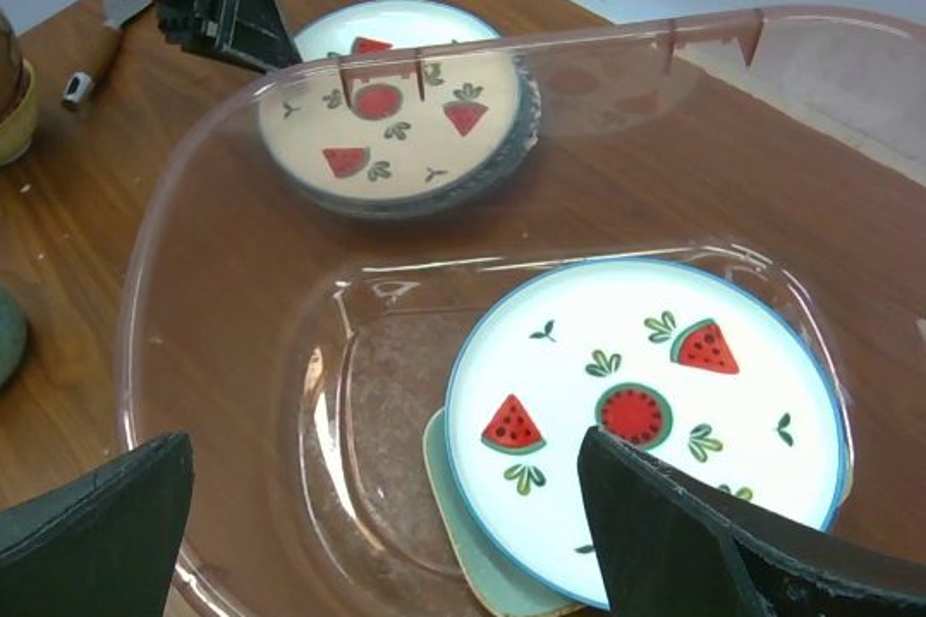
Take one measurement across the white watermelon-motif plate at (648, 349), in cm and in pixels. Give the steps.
Real size: about 20.8 cm
Opposite edges: (457, 484), (811, 354)
Apparent size = sqrt((811 - 457)^2 + (484 - 354)^2) = 377 px
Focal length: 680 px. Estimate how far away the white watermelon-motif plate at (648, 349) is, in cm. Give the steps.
Distance from the camera = focal length * real size / apparent size = 680 * 20.8 / 377 = 37.5 cm
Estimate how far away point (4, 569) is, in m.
0.078
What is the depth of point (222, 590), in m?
0.245
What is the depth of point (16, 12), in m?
0.717
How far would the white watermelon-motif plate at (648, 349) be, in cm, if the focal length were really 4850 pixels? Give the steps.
Distance from the camera = focal length * real size / apparent size = 4850 * 20.8 / 377 = 267.6 cm
